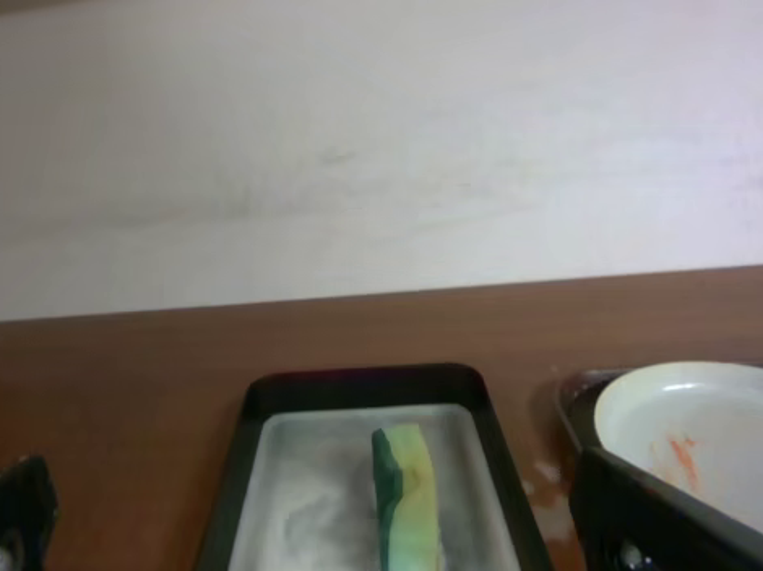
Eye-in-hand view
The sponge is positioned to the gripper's right.
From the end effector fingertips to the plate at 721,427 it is 41.0 centimeters.
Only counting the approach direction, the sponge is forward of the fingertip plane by 16.7 centimeters.
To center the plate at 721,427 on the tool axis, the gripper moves 29.2 centimeters right and 18.0 centimeters down.
